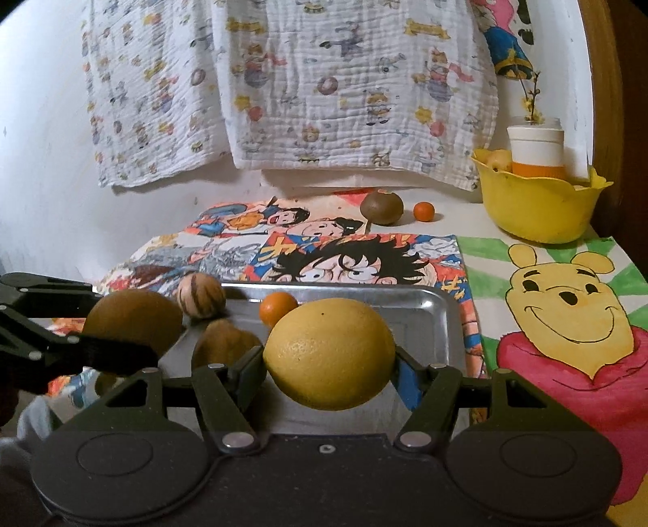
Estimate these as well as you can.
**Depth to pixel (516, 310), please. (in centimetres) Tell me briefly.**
Depth: 24.2 cm.

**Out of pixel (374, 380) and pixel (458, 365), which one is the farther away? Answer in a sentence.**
The farther one is pixel (458, 365).

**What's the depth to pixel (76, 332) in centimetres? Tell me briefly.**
Roughly 11.4 cm from the viewpoint.

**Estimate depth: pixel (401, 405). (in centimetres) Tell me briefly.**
Maybe 18.1 cm.

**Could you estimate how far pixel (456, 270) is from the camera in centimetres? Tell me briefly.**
Around 30.3 cm.

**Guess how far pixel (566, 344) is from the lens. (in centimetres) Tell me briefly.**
19.4 cm.

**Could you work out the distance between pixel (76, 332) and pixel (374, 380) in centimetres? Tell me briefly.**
About 14.9 cm apart.

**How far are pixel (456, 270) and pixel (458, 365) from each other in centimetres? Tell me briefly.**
approx 15.0 cm

